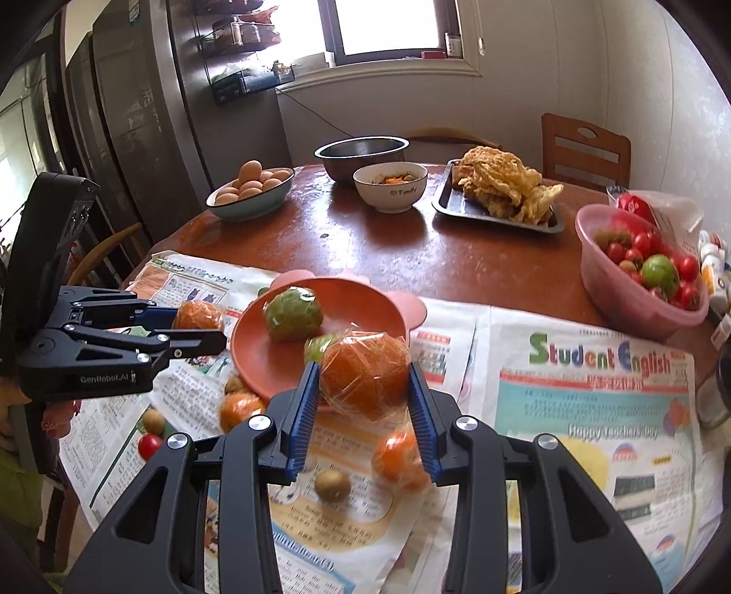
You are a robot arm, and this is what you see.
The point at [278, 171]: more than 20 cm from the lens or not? Yes
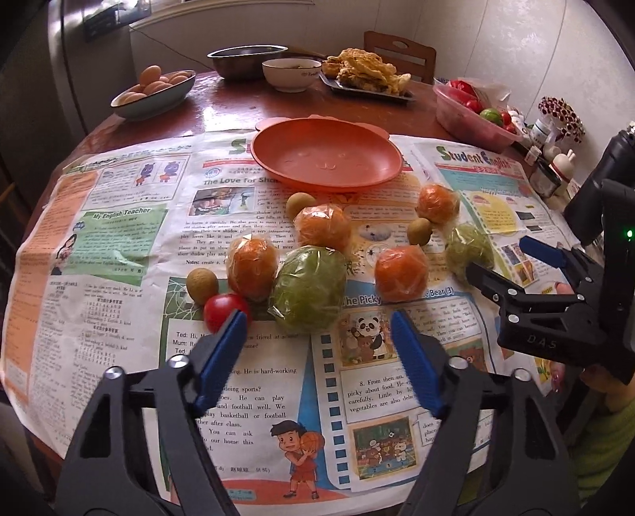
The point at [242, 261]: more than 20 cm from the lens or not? No
